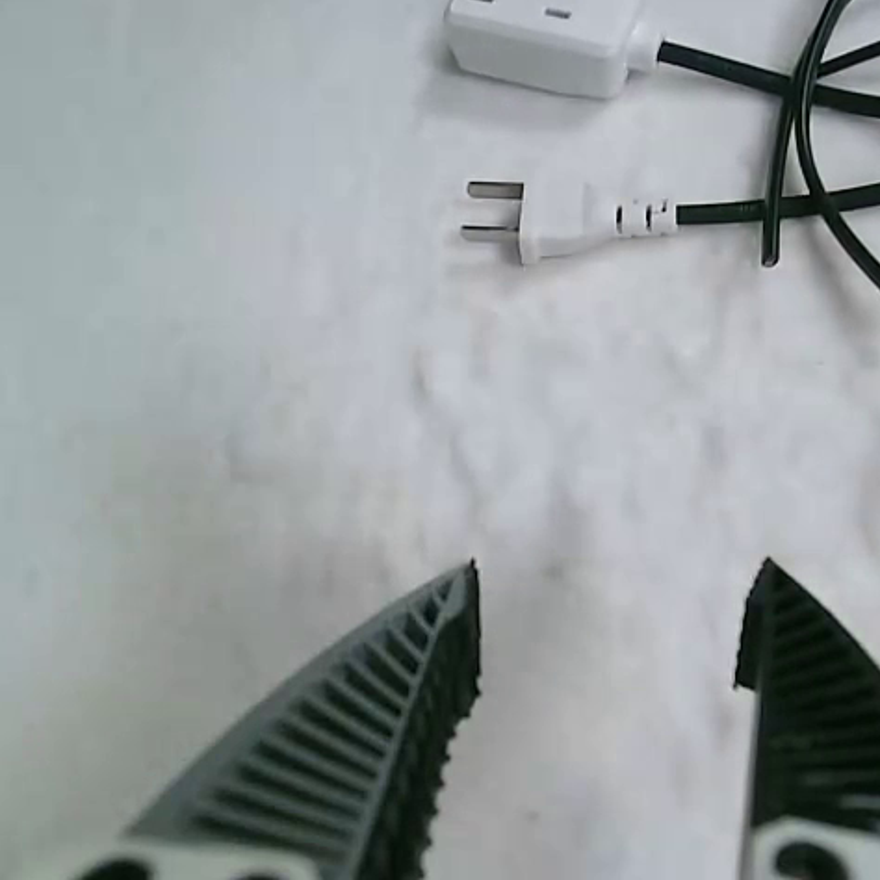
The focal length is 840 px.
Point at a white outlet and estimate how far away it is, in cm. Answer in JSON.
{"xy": [548, 36], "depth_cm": 21.2}
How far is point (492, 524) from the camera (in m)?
0.192
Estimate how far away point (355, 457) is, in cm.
20.5
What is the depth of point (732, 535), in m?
0.179
